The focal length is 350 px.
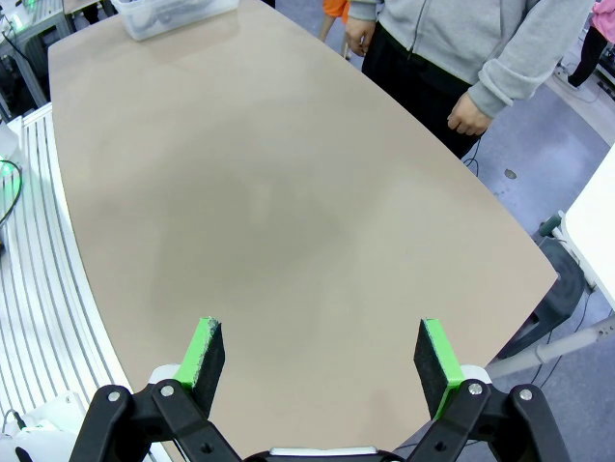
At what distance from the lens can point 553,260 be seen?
103.1 cm

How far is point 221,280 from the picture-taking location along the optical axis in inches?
16.64

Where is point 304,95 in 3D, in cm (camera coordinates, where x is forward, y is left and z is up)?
(60.8, 0.5, 24.9)

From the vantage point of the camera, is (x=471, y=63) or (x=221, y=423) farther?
(x=471, y=63)

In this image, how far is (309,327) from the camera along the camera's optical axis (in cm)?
40.3

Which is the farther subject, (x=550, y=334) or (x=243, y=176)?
(x=550, y=334)

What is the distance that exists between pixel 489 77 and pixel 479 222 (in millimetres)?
339

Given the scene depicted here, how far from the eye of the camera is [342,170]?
524mm

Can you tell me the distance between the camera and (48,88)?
5.361 ft

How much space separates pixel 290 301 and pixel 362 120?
0.346m

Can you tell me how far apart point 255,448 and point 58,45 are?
3.537 feet

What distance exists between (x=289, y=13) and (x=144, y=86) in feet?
8.169

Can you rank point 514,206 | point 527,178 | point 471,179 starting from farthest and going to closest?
point 527,178 > point 514,206 > point 471,179

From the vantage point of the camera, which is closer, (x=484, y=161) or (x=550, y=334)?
(x=550, y=334)

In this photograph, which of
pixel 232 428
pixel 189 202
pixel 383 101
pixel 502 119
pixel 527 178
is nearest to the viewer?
pixel 232 428

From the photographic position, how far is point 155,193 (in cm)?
48.0

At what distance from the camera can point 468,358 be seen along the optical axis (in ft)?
1.292

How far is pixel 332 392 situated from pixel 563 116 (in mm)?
3025

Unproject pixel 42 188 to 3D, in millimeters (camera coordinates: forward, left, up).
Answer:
(647, 618, 102)

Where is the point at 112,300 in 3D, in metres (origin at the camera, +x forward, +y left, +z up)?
(0.396, 0.251, -0.088)

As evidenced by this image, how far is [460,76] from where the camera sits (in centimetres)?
69.2

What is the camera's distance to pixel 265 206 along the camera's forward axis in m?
0.482

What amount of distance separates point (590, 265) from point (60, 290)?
991 millimetres
